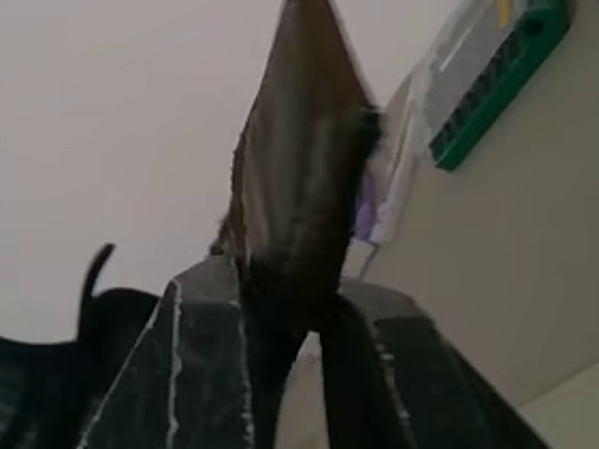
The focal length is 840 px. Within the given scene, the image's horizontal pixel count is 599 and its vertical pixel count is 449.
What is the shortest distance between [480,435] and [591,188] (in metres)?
0.368

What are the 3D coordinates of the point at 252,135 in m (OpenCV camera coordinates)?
(-0.005, -0.010, 0.092)

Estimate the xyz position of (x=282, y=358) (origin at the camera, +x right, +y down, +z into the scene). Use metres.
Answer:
(-0.002, 0.014, 0.092)

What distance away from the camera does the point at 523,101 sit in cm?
53.0

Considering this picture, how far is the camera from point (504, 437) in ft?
0.227

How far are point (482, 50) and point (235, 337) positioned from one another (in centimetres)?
51.2

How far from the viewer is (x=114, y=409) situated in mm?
67

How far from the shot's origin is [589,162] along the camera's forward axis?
16.69 inches

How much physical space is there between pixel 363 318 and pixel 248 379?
0.016 metres

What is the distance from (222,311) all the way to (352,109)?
23mm

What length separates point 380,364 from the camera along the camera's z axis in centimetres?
7.3

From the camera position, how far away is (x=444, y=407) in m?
0.069

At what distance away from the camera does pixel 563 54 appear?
494 mm

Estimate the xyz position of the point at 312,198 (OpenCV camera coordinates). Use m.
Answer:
(0.001, -0.002, 0.076)

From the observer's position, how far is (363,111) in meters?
0.070

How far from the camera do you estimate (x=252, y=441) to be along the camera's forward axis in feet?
0.207
